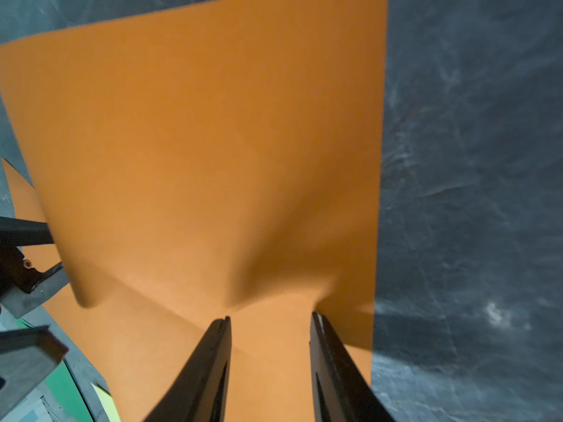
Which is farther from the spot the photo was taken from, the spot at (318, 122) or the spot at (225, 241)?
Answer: spot at (225, 241)
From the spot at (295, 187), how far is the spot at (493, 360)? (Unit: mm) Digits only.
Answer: 77
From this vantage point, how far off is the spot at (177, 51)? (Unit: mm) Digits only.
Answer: 75
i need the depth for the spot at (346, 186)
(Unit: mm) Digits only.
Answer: 77
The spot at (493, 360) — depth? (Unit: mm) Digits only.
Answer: 76
